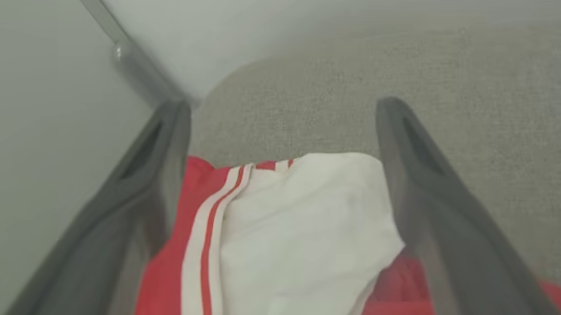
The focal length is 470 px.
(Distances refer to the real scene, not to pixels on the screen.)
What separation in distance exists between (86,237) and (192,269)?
5.36 inches

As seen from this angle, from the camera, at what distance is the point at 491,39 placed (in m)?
0.337

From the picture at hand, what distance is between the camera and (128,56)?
0.682 metres

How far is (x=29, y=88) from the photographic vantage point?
0.536 meters

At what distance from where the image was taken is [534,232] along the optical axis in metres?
0.245

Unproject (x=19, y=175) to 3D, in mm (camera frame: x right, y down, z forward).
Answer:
(-289, 19, 537)

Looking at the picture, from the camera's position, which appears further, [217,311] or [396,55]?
[396,55]

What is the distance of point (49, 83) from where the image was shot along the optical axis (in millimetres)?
563

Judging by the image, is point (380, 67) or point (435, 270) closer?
point (435, 270)

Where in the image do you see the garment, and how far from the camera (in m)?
[285, 266], 0.197 m

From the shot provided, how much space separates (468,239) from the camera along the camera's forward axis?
7.0 cm

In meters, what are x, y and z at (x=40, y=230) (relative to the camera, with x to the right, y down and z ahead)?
(-0.277, 0.082, 0.569)

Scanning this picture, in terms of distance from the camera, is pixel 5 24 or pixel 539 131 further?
pixel 5 24

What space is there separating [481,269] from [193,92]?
30.00 inches

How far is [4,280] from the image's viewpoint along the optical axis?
0.531m

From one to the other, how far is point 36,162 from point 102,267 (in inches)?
21.45

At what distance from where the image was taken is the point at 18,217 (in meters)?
0.540

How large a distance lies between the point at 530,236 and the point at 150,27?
0.607 m
